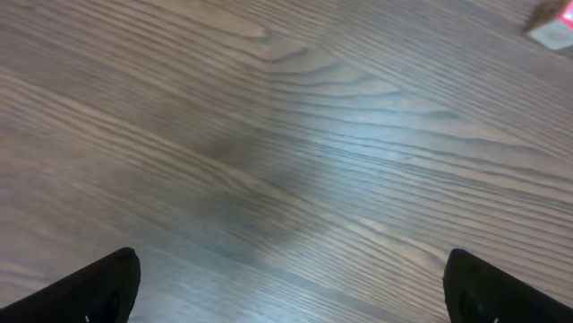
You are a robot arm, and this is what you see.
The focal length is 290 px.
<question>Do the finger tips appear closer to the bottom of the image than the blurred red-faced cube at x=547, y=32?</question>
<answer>yep</answer>
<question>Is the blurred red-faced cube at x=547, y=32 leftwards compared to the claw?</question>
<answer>nope</answer>
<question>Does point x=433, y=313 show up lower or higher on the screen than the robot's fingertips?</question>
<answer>lower</answer>
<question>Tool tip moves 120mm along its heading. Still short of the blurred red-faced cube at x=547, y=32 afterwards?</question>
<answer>yep</answer>
